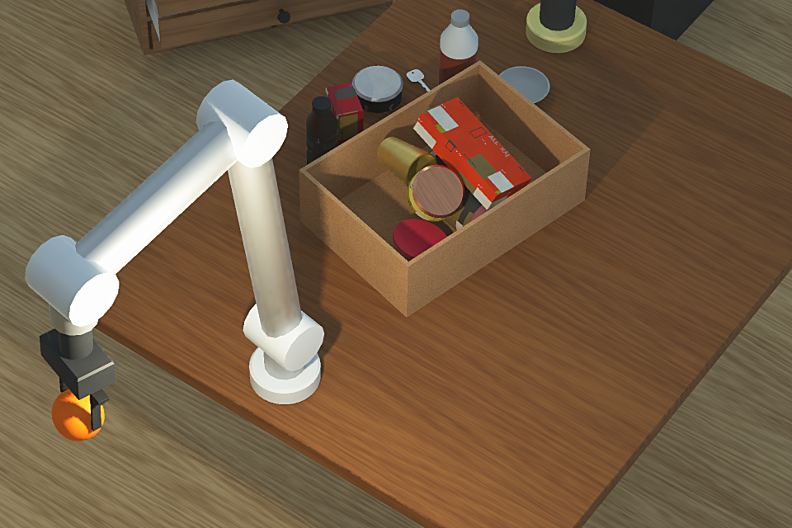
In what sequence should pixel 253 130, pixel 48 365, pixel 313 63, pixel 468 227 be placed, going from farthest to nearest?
1. pixel 313 63
2. pixel 48 365
3. pixel 468 227
4. pixel 253 130

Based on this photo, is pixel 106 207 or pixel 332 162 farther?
pixel 106 207

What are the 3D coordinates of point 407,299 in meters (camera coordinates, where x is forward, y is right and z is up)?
(3.585, 0.017, -0.054)

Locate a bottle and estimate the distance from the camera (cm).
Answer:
(320,129), 373.4 cm

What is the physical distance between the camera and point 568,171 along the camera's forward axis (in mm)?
3687

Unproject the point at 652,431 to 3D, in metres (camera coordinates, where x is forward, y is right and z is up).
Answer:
(3.485, 0.382, -0.249)

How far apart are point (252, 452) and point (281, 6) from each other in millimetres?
1053

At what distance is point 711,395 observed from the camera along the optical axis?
447.6cm

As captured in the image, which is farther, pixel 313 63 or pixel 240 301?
pixel 313 63

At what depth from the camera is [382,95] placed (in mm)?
3883

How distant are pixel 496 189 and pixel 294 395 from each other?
456 mm

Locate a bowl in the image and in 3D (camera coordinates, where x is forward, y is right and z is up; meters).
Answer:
(527, 82), at (3.951, 0.222, 0.307)

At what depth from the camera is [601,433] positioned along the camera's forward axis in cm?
347.9

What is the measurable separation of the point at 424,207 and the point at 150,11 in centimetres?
153.0

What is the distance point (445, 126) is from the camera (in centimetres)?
366.7

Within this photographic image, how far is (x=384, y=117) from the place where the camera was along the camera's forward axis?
3.898m

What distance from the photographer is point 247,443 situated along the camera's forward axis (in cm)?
438.7

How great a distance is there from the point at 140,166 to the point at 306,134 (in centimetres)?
114.4

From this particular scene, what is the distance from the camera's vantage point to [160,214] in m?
2.990
